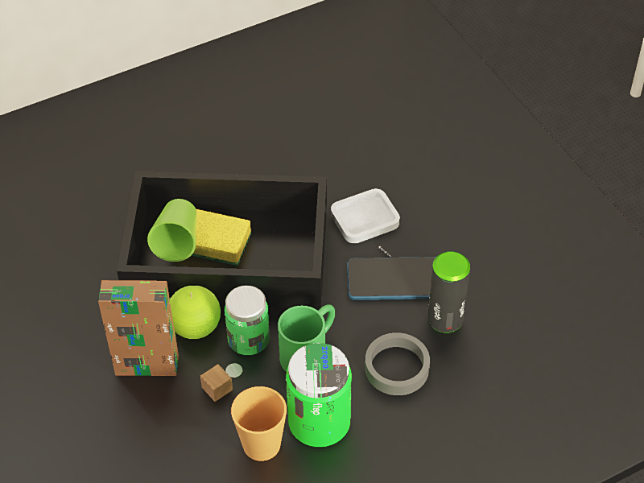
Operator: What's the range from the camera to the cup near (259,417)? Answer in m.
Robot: ~1.79m
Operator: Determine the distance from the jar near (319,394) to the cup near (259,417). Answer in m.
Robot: ~0.14m
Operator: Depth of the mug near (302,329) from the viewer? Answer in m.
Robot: ~1.88m
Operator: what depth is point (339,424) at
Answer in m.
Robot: ~1.76m
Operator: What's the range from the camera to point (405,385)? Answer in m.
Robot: ~1.83m
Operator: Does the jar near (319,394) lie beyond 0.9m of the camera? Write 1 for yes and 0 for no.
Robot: 1
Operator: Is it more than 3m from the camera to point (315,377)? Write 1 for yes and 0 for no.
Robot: 0
